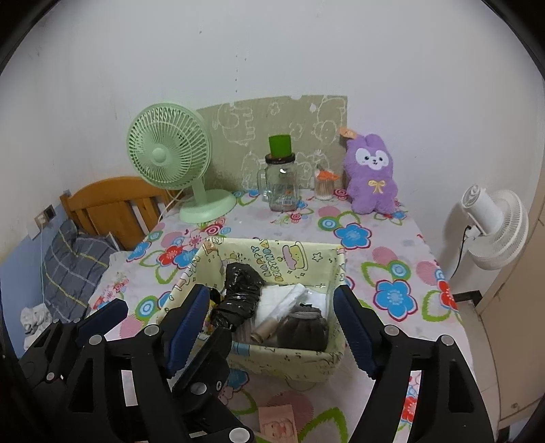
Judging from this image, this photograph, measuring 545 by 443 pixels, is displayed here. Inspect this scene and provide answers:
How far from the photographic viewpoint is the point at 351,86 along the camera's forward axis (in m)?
0.43

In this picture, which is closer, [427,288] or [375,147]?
[427,288]

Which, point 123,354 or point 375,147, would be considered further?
point 375,147

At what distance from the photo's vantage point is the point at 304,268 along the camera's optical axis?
0.938ft

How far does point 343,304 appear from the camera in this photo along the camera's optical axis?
0.333 ft

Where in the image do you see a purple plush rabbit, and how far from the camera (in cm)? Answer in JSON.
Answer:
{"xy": [373, 174], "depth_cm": 45.1}

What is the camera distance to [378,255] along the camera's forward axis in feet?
1.21

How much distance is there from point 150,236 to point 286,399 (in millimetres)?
510

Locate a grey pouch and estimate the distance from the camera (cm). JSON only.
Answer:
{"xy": [303, 327], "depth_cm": 21.3}

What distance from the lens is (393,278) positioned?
1.044 feet

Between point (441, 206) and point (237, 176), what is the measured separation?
0.73m

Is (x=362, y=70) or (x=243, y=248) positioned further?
(x=362, y=70)

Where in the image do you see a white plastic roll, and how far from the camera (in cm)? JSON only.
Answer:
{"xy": [287, 303], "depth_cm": 24.3}

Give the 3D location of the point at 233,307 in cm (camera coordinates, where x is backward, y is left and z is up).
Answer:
(-23.7, 4.4, -8.8)

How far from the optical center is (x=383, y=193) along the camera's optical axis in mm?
450

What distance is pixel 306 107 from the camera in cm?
49.0

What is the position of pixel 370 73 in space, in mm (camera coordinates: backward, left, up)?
(-390, -267, 429)

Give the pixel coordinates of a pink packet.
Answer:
[276, 421]

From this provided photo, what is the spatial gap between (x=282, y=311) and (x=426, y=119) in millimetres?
648

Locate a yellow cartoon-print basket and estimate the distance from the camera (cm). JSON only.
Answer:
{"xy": [283, 361], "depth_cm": 16.2}

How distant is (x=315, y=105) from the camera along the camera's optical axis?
1.581 ft

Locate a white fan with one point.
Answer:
(494, 225)

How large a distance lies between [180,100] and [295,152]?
0.40m
